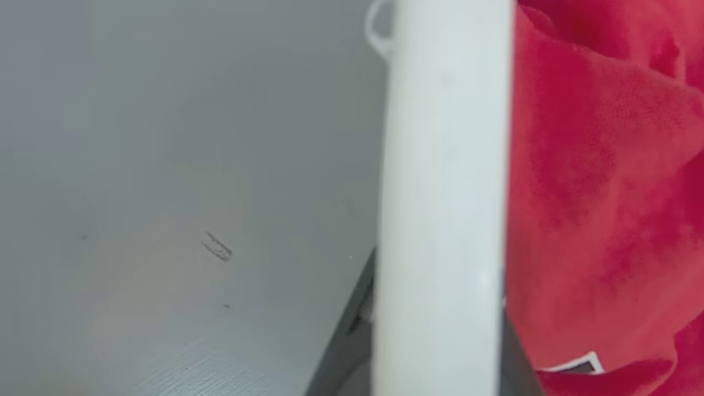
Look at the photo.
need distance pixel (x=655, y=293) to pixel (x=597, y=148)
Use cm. 3.5 cm
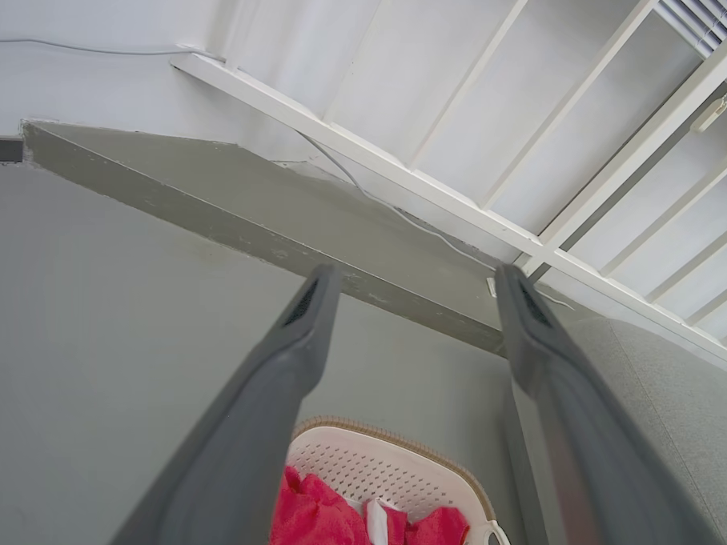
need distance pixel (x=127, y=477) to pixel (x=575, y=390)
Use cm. 53.0 cm
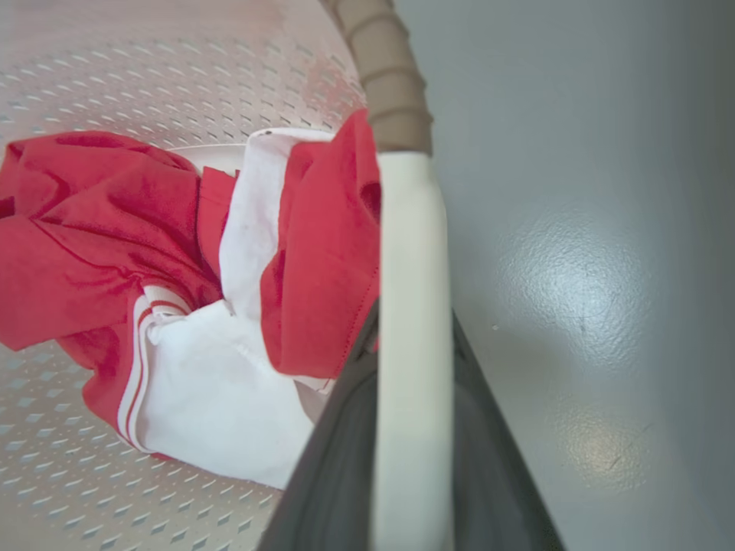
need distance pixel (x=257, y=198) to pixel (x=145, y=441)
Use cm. 12.1 cm
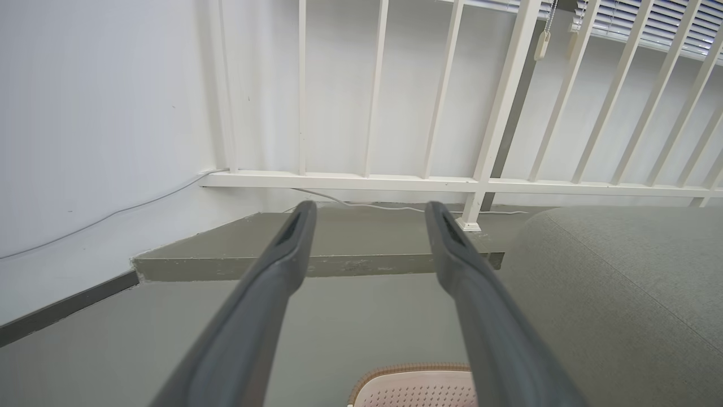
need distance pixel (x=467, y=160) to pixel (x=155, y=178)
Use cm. 99.8 cm
